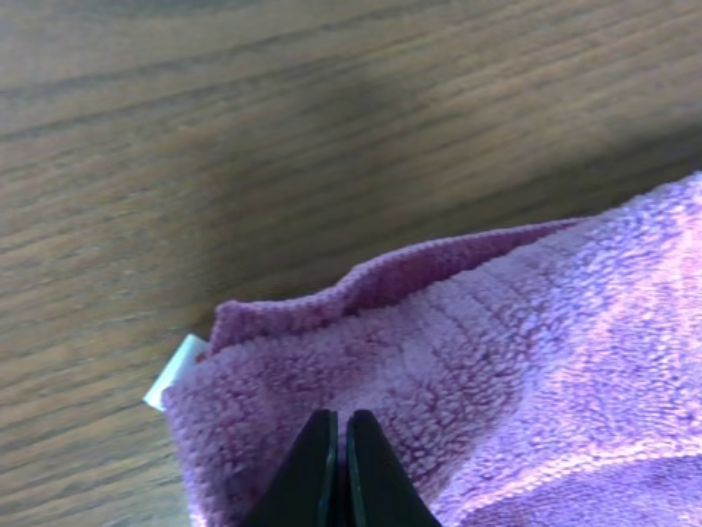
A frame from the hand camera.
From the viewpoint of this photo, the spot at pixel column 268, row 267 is 0.14 m away.
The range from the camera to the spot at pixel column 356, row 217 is 0.14 m.
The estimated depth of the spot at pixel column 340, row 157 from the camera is 0.14 m.
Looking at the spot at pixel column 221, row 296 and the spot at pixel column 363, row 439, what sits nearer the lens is the spot at pixel column 363, row 439.
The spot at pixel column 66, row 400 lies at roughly 0.13 m from the camera.
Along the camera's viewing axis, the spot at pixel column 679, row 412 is 0.13 m out.
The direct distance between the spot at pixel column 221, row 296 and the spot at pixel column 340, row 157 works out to 0.05 m.
